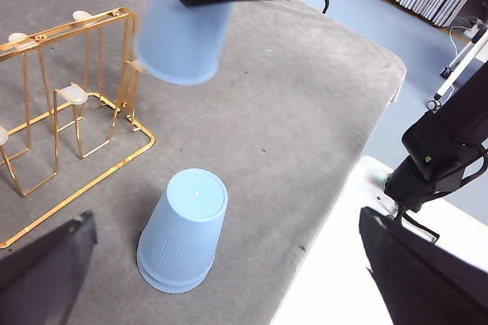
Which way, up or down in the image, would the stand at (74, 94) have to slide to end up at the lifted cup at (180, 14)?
up

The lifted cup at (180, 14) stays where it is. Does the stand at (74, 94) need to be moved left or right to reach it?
right

